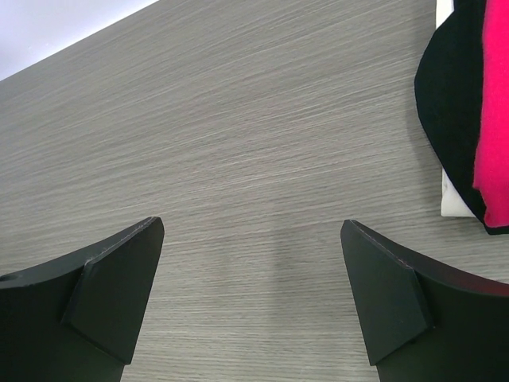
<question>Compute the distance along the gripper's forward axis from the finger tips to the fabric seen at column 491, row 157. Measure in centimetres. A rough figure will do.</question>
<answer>2 centimetres</answer>
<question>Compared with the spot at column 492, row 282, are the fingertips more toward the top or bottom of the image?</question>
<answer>top</answer>
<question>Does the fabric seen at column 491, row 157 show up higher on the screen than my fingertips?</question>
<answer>yes</answer>
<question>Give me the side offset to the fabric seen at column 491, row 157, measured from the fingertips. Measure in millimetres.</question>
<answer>112 millimetres right</answer>
